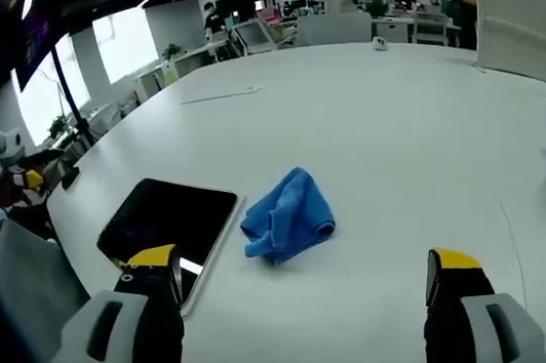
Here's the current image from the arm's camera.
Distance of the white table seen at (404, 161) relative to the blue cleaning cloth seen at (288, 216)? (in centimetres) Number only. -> 16
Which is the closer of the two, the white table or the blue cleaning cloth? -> blue cleaning cloth
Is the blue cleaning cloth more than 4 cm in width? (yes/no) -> yes
